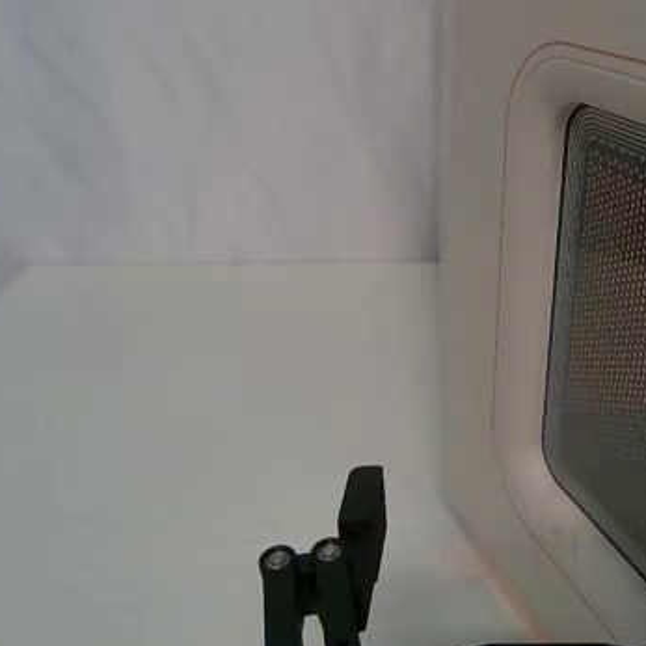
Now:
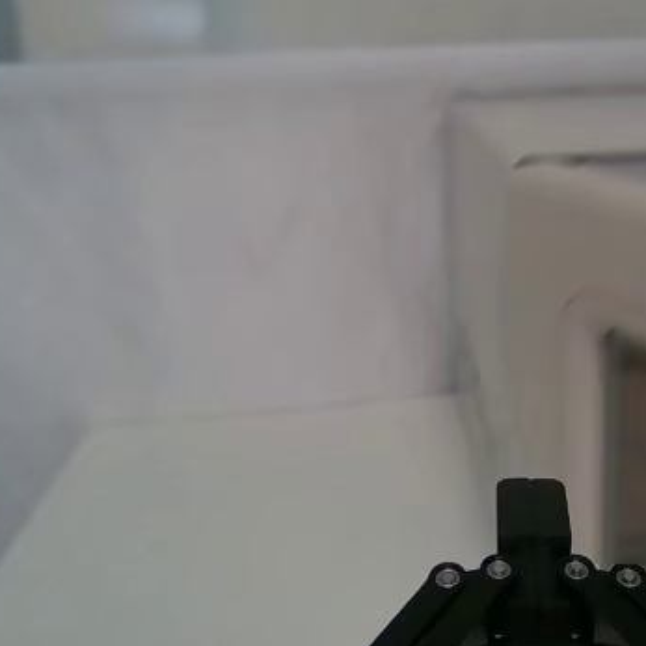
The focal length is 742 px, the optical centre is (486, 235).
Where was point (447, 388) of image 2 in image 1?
[427, 255]
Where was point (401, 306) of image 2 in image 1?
[380, 156]
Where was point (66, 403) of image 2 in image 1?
[3, 230]
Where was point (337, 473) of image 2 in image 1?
[287, 329]
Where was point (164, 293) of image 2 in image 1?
[111, 115]
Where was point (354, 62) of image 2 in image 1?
out of view
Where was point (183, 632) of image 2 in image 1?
[72, 473]
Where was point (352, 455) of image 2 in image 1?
[308, 313]
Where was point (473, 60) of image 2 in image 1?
out of view
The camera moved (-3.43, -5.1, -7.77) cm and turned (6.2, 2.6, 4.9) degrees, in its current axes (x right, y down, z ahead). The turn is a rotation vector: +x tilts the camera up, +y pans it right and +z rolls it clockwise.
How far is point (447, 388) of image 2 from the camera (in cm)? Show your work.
In image 1: (427, 255)
Lens distortion: small
Without the rotation = (427, 255) rotated by (-6.2, -2.6, -4.9) degrees = (398, 343)
Disparity in x = 398 − 447 = -49 px
Pixels from centre = 398 − 486 = -88 px
Depth = (focal length × move right − pixels from centre × move ahead) / disparity = (742 × (-3.43) − (-88) × (-7.77)) / (-49) = (-2545.06 − 683.76) / (-49) = -3228.82 / (-49) = 65.9 cm
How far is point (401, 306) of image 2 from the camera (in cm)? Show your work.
In image 1: (380, 156)
Lens distortion: small
Without the rotation = (380, 156) rotated by (-6.2, -2.6, -4.9) degrees = (343, 247)
Disparity in y = 247 − 306 = -59 px
Pixels from centre = 247 − 235 = 12 px
Depth = (focal length × move down − pixels from centre × move ahead) / disparity = (742 × (-5.1) − 12 × (-7.77)) / (-59) = (-3784.2 − (-93.24)) / (-59) = -3690.96 / (-59) = 62.6 cm
